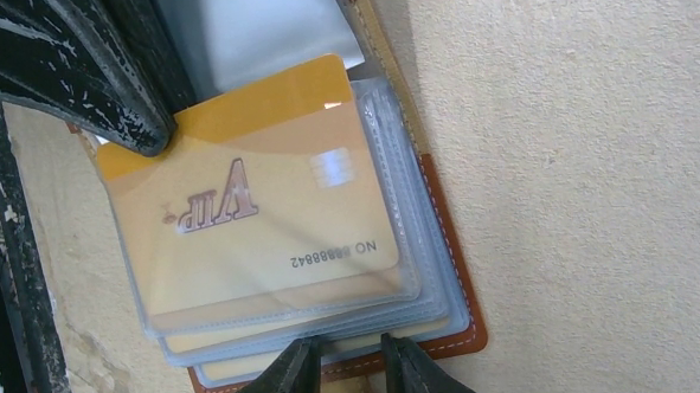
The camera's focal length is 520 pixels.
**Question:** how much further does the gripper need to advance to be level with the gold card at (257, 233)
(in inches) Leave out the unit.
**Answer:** 0.9

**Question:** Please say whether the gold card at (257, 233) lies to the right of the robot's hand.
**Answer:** no

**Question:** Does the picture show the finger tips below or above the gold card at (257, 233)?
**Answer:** below

